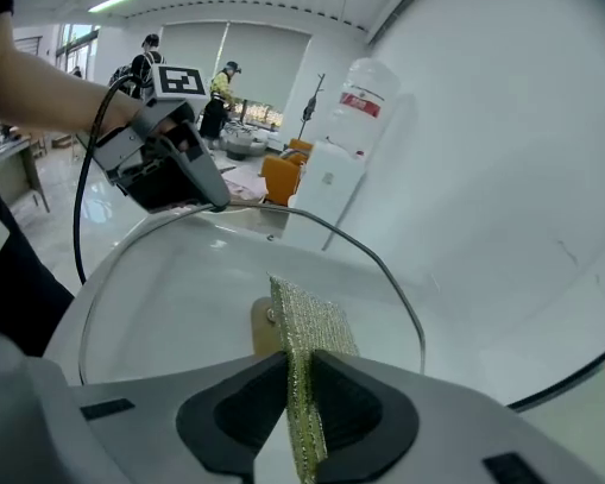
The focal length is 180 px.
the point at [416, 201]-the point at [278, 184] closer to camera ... The point at [416, 201]
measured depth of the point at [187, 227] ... 21.3cm
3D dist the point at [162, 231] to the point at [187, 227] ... 3.4cm
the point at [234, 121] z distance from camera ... 347.2cm
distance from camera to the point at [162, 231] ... 19.9cm
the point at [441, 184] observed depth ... 38.5cm
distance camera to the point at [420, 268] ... 37.8cm
